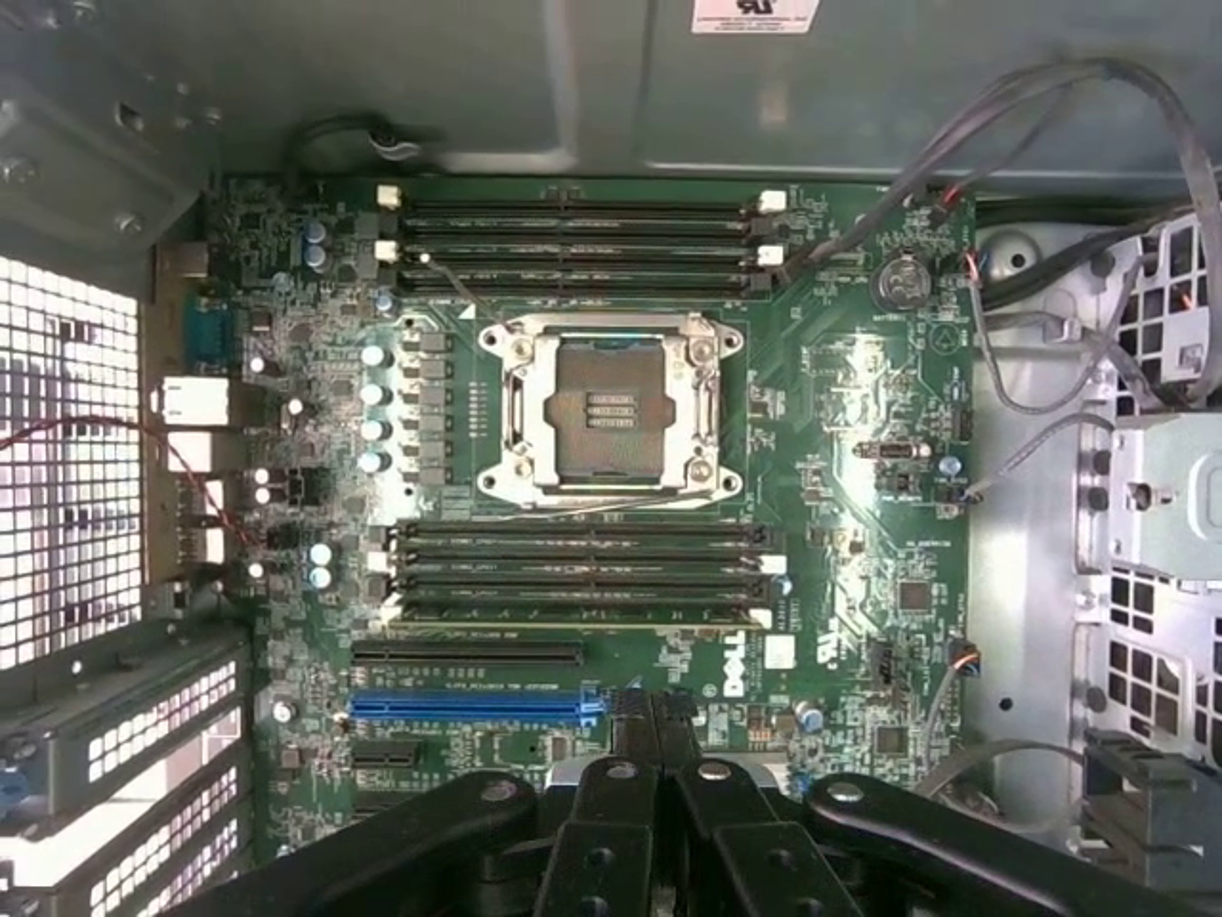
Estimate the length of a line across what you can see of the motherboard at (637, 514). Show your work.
True size ≈ 28.6 cm
Opposite edges: (242, 518), (962, 511)
Size in the image = sqrt((962 - 242)^2 + (518 - 511)^2) = 720 px
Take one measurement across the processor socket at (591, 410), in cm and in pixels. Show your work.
True size ≈ 8.4 cm
Opposite edges: (503, 410), (718, 410)
Size in the image = 718 - 503 = 215 px
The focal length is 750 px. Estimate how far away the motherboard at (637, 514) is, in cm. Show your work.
Distance from the camera = focal length * true size / size in the image = 750 * 28.6 / 720 = 29.8 cm
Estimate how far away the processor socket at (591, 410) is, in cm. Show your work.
Distance from the camera = focal length * true size / size in the image = 750 * 8.4 / 215 = 29.3 cm
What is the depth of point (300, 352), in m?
0.30
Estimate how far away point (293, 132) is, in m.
0.26
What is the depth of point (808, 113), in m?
0.24
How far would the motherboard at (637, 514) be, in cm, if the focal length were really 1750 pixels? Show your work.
Distance from the camera = focal length * true size / size in the image = 1750 * 28.6 / 720 = 69.5 cm
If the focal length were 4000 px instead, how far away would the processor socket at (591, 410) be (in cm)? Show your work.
Distance from the camera = focal length * true size / size in the image = 4000 * 8.4 / 215 = 156.3 cm
